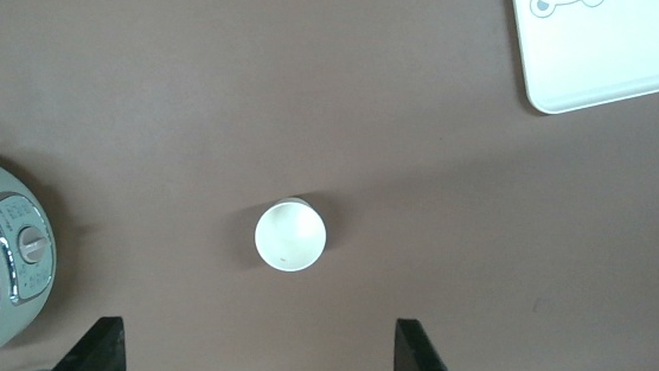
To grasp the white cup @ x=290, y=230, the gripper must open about 3 inches.
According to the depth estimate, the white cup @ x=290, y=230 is 20 inches from the camera.
